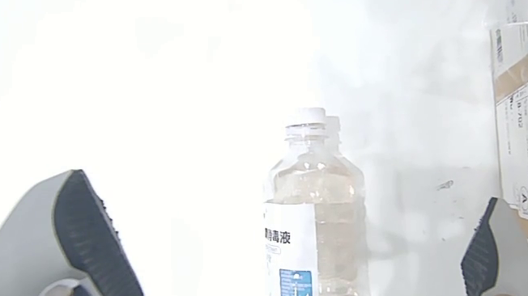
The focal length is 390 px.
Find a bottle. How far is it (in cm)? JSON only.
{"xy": [316, 245], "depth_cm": 25.1}
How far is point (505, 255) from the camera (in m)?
0.11
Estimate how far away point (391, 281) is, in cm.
30.7
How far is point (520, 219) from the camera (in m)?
0.25
